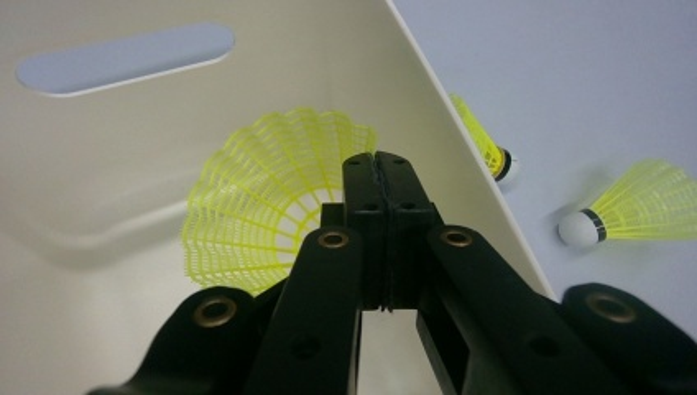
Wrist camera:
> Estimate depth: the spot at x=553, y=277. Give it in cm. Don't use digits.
twenty-seven centimetres
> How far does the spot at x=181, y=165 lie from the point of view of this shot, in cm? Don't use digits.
twenty-three centimetres
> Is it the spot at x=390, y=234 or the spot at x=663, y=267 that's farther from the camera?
the spot at x=663, y=267
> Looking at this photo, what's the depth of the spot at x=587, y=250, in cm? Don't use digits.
twenty-eight centimetres
